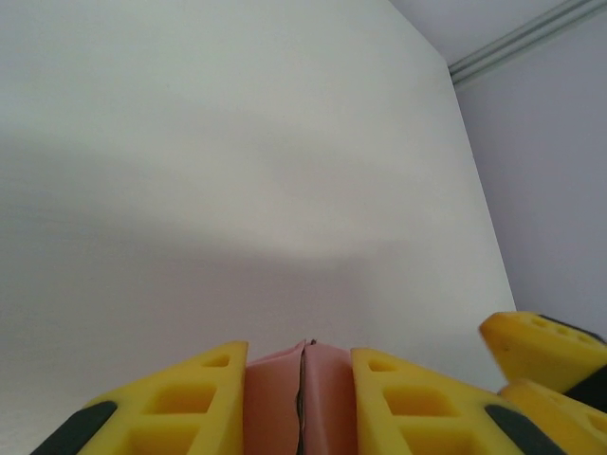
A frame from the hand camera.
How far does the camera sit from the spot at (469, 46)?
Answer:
0.710 metres
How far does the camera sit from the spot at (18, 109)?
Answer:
0.140 metres
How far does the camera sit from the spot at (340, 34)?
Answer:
0.356 metres
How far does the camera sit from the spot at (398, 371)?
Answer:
0.077 metres
